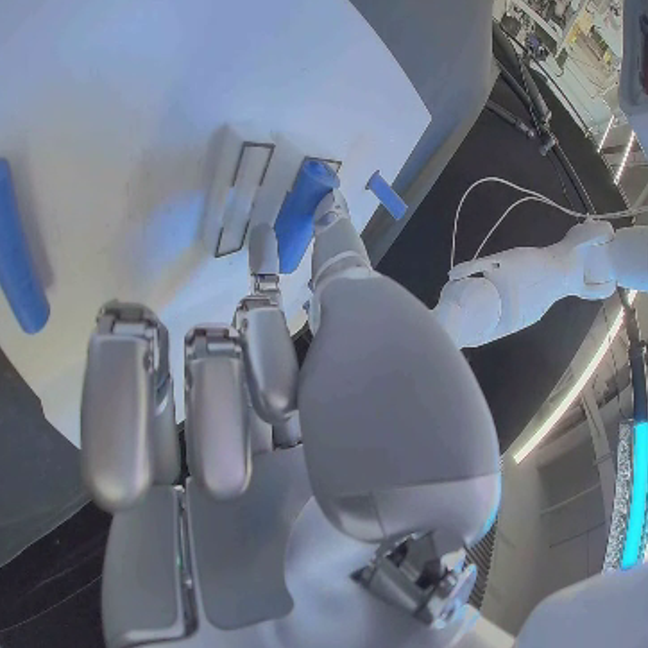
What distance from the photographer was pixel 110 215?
0.066m

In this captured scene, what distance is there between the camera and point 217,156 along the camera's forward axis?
0.090 m

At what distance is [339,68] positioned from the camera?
4.03 inches

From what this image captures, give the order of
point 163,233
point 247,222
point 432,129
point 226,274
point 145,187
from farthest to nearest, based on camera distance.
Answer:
point 432,129 > point 226,274 > point 247,222 > point 163,233 > point 145,187

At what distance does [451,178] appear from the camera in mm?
591

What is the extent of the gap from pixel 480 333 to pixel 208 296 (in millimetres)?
352

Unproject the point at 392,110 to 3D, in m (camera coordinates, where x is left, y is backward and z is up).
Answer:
(-0.061, -0.169, 0.143)

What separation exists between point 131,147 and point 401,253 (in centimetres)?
76.1

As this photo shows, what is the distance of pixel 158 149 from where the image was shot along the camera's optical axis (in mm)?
67

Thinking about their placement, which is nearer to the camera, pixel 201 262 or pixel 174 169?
pixel 174 169

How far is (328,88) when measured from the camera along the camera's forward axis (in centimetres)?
10.8

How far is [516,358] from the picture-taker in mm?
752

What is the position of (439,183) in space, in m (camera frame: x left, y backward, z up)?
(-0.339, -0.613, 0.320)

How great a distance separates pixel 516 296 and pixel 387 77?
0.322 meters

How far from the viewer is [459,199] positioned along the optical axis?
23.81 inches

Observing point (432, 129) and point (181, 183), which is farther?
point (432, 129)

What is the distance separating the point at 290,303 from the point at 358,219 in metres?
0.122

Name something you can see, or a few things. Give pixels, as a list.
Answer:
- long blue bar (8, 240)
